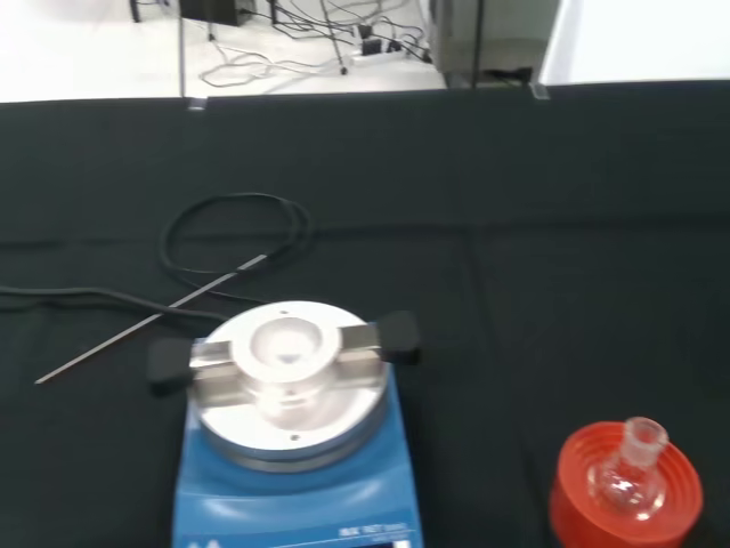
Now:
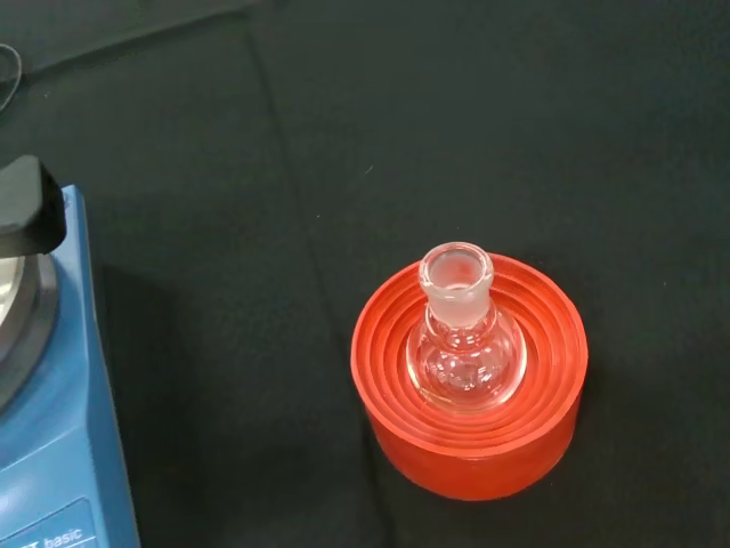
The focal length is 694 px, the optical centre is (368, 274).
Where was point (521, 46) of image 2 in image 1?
[657, 298]
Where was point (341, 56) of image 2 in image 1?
[532, 273]
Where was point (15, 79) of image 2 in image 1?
[306, 232]
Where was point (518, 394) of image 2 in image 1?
[652, 516]
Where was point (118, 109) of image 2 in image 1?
[378, 271]
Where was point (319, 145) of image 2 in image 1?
[516, 330]
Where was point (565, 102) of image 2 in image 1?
[684, 344]
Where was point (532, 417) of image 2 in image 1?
[664, 529]
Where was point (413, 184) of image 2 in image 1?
[580, 372]
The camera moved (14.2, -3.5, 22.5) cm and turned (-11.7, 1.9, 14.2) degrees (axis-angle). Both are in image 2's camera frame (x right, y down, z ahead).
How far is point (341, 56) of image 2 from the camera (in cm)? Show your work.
Same point in image 1: (532, 273)
Lens distortion: small
Corrected for the turn = (532, 273) rotated by (11.7, -1.9, -14.2) degrees = (489, 93)
Shift in x = 489 - 341 = 148 px
Pixels from centre = 489 - 368 = 121 px
Depth = (focal length × move right - pixels from centre × move ahead) / shift = (694 × 14.2 - 121 × 22.5) / 148 = (9854.8 - 2722.5) / 148 = 7132.3 / 148 = 48.2 cm
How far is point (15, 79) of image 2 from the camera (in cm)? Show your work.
Same point in image 1: (306, 232)
Lens distortion: small
Corrected for the turn = (306, 232) rotated by (11.7, -1.9, -14.2) degrees = (254, 107)
Shift in x = 254 - 15 = 239 px
Pixels from centre = 254 - 368 = -114 px
Depth = (focal length × move right - pixels from centre × move ahead) / shift = (694 × 14.2 - (-114) × 22.5) / 239 = (9854.8 - (-2565)) / 239 = 12419.8 / 239 = 52.0 cm
